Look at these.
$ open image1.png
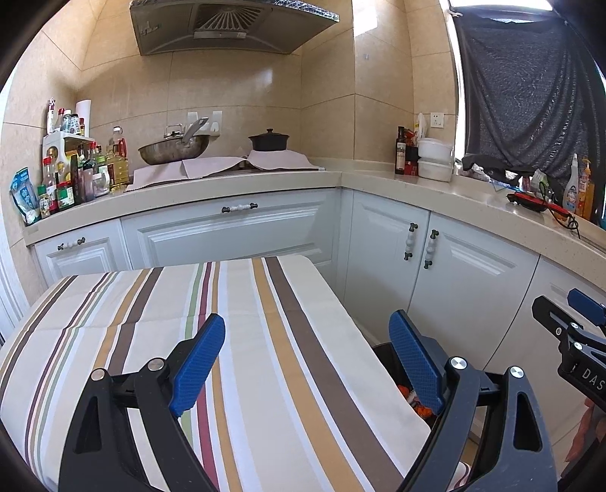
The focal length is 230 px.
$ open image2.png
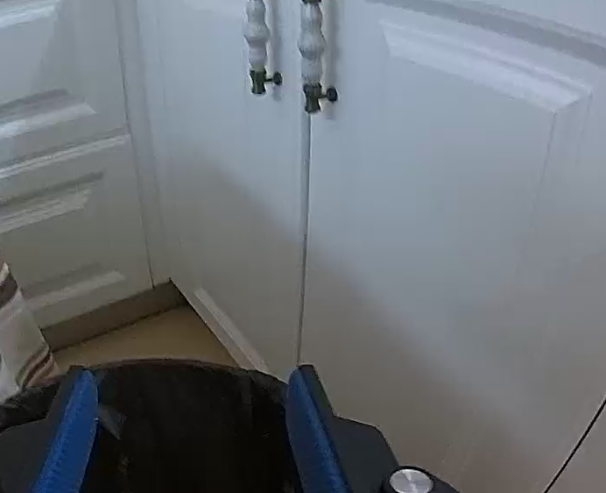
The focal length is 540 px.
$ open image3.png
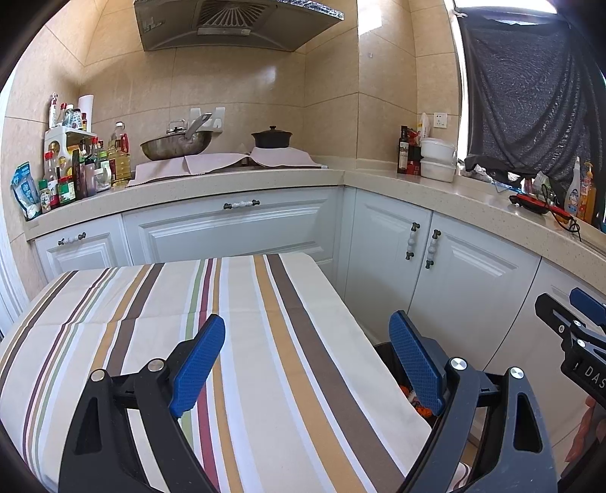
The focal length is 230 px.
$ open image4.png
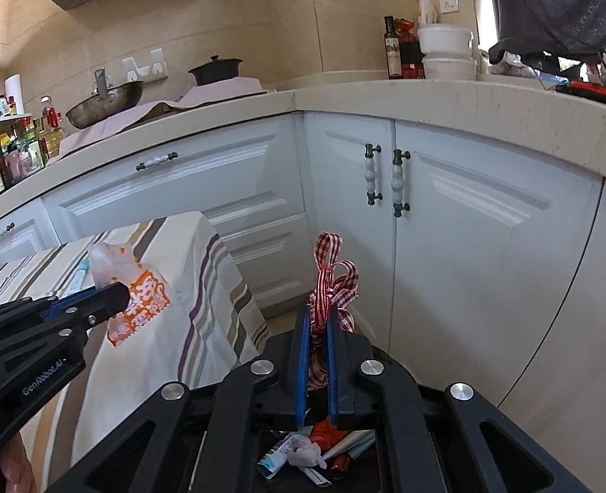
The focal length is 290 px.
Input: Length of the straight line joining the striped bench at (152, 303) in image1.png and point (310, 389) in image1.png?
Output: roughly 32.7 cm
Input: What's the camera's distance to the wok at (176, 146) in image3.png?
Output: About 68.3 cm from the camera.
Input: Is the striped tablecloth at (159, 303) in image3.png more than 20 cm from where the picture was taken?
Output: Yes
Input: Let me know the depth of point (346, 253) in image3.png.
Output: The camera is 97.6 cm from point (346, 253) in image3.png.
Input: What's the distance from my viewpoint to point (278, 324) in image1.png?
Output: About 33.9 cm.
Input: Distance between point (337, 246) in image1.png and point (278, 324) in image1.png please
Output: Close to 69.8 cm.
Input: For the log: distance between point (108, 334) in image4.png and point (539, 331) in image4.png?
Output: roughly 44.6 cm
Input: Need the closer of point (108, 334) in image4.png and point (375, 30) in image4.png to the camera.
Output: Point (108, 334) in image4.png is nearer.
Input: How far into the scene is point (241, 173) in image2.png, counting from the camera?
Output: Roughly 63.1 cm.
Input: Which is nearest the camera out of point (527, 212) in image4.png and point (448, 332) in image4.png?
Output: Point (527, 212) in image4.png is in front.
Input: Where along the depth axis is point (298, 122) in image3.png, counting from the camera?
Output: About 123.7 cm from the camera.
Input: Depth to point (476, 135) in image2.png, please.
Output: About 34.8 cm from the camera.
